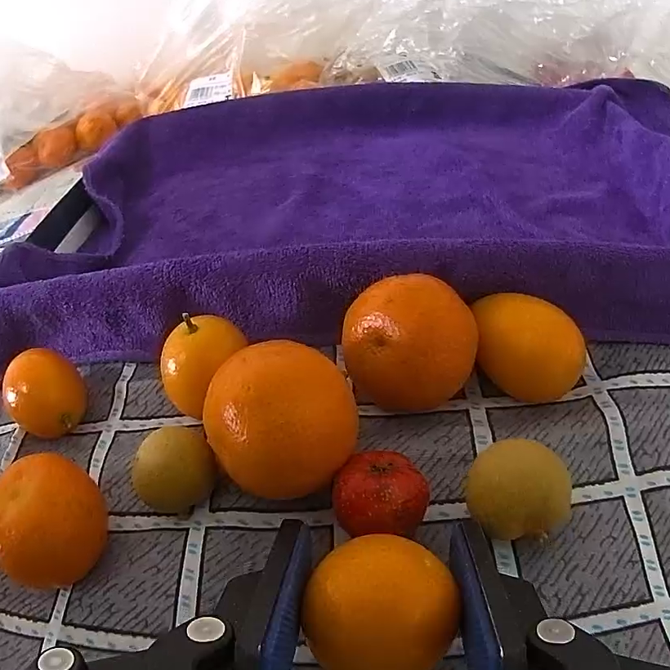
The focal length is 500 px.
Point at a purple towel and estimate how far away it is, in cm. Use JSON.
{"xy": [264, 211], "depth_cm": 23.7}
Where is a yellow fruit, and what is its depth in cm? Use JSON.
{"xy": [532, 347], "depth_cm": 14.3}
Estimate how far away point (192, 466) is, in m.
0.131
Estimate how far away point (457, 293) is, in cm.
14.9
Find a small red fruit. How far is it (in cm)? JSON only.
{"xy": [381, 494], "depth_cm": 12.0}
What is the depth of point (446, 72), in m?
0.299
